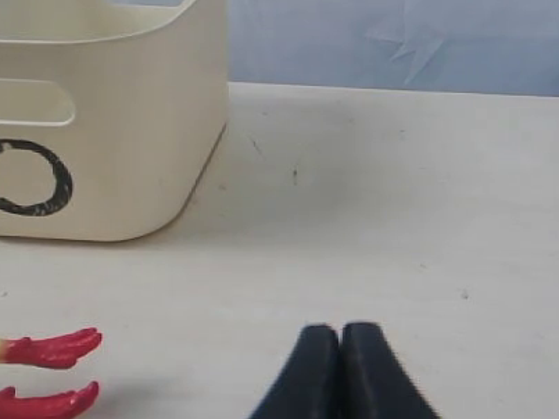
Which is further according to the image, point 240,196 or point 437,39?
point 437,39

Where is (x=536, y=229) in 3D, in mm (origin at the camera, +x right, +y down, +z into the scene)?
(181, 14, 472)

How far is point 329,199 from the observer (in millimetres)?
515

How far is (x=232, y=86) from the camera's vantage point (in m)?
0.702

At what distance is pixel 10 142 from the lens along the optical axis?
43.7cm

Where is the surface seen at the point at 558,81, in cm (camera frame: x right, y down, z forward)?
(32.9, -15.1, 78.1)

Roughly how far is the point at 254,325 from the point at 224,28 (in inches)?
10.74

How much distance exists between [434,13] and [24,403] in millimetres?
619

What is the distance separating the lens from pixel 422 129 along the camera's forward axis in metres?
0.609

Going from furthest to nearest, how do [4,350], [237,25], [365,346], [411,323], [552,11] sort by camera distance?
1. [237,25]
2. [552,11]
3. [411,323]
4. [4,350]
5. [365,346]

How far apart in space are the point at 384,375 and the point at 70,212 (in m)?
0.401

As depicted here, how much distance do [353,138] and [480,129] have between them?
0.118m

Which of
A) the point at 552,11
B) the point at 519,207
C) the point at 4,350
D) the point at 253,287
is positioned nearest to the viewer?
the point at 4,350

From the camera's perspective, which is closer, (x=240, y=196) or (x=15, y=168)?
(x=15, y=168)

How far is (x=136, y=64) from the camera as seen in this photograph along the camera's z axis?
0.411 m

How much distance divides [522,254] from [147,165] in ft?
0.836

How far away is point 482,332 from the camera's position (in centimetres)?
38.8

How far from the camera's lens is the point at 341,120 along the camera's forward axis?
0.632m

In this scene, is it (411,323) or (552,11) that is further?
(552,11)

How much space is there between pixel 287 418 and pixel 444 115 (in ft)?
1.900

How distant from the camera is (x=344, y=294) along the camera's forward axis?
1.381ft

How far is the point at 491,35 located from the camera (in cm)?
76.6

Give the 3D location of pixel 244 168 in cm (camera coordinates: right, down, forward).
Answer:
(-2.8, -3.3, 55.9)
